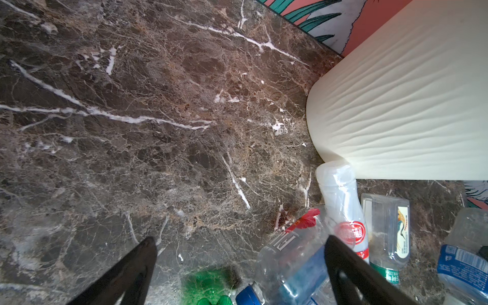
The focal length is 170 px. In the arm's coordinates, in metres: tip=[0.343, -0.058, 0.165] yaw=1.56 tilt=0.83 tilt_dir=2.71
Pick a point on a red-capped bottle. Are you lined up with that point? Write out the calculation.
Red-capped bottle: at (343, 206)
Going straight down, the gripper lands at: (194, 218)
Gap right in the image ≈ 0.217 m
Gap up in the image ≈ 0.011 m
Image right, in the arm's axes = (cos(yaw), sin(yaw)) = (cos(1.56), sin(1.56)) = (0.011, 1.000)
Image up, in the arm's axes = (-sin(yaw), cos(yaw)) = (-1.000, 0.011)
Move = gap right × image right + gap up × image up = 0.217 × (0.011, 1.000) + 0.011 × (-1.000, 0.011) = (-0.009, 0.217) m
Target = tip + move = (0.343, -0.058) + (-0.009, 0.217) = (0.334, 0.159) m
Distance to move = √((-0.009)² + 0.217²) = 0.217 m
Lined up (within 0.02 m)? 0.217 ≥ 0.02, so no
